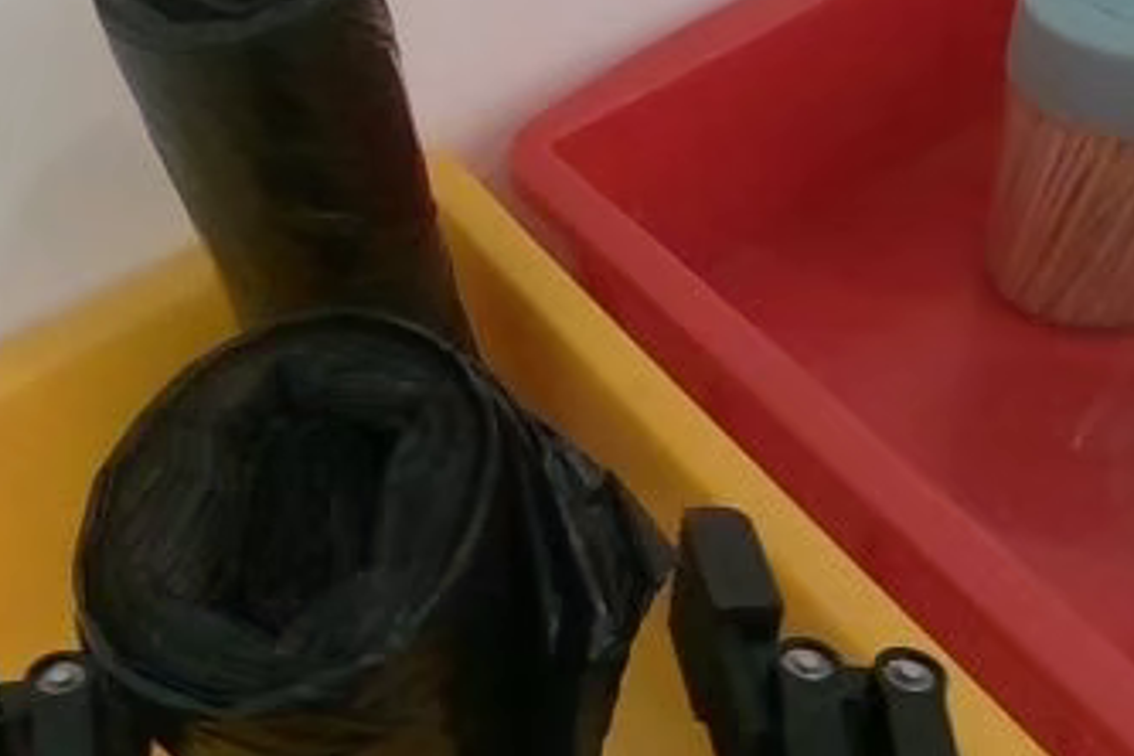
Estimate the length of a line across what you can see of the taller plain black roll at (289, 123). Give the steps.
True size ≈ 3.9 cm
Edges: (164, 159), (403, 92)
Size in pixels = √((403 - 164)² + (159 - 92)²) = 248 px
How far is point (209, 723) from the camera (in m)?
0.132
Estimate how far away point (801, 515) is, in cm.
22.1
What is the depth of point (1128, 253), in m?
0.297
